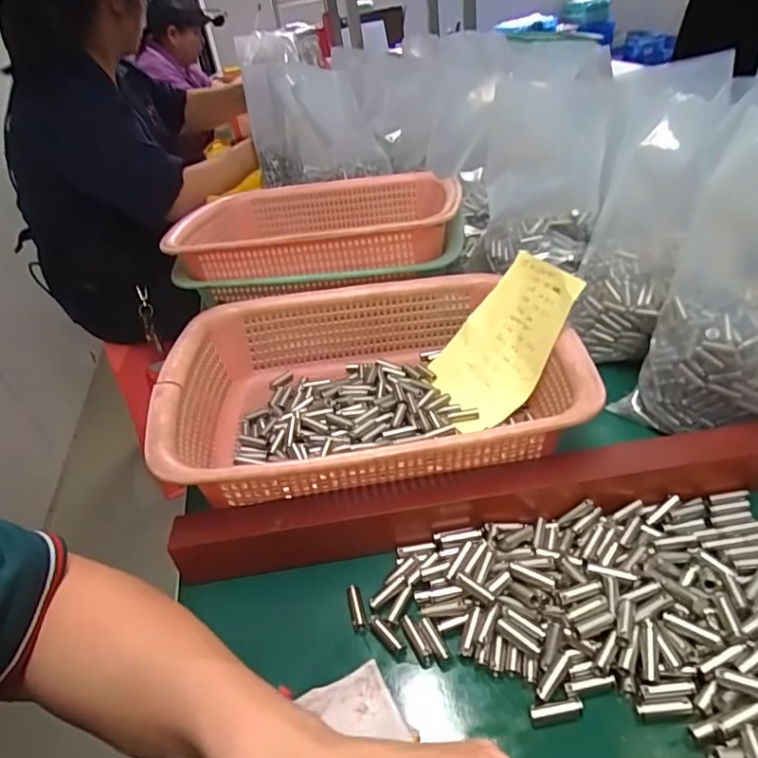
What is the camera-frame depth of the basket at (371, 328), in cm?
41.2
